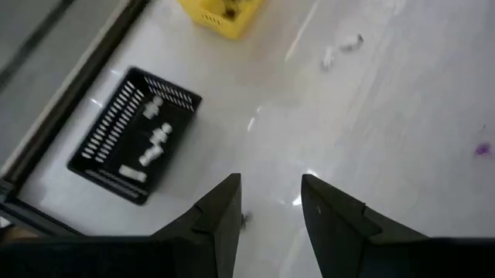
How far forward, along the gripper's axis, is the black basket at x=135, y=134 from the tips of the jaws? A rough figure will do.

10 in

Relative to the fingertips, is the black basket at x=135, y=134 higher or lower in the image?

Higher

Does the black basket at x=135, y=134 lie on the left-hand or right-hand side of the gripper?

Left

